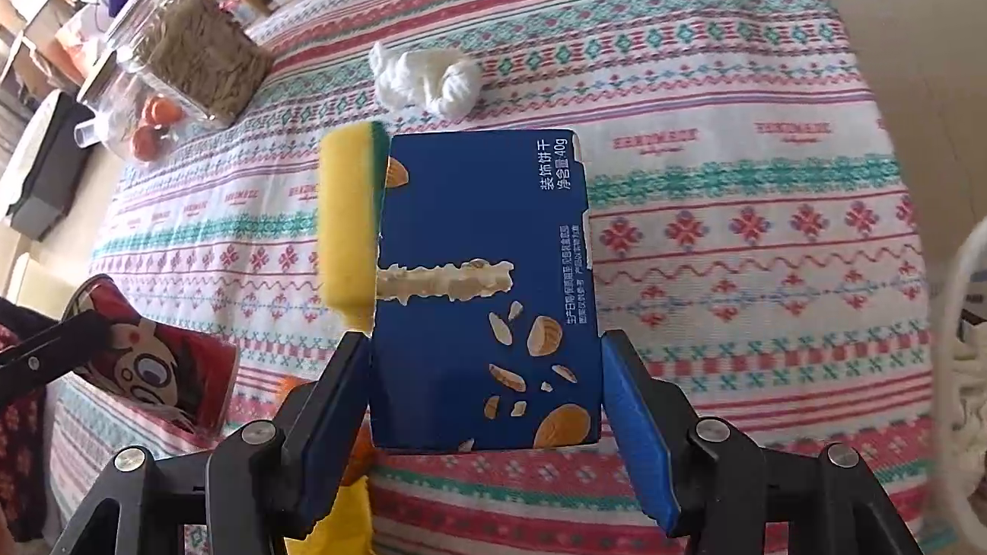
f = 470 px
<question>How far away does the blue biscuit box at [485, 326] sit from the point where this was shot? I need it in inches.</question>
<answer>Approx. 4.3 inches</answer>
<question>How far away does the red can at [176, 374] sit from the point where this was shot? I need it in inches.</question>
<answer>Approx. 6.1 inches</answer>
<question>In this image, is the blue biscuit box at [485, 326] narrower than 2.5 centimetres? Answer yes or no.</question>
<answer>No</answer>
